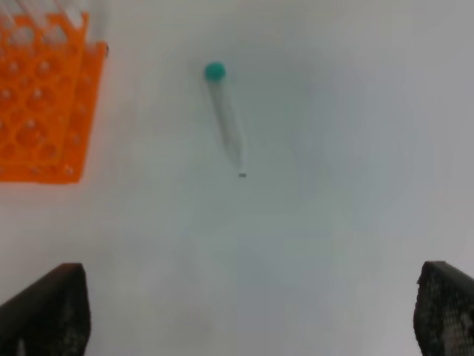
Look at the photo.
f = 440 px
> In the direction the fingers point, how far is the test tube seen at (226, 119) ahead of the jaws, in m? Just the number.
0.354
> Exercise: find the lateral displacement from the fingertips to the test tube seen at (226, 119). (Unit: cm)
left: 1.3
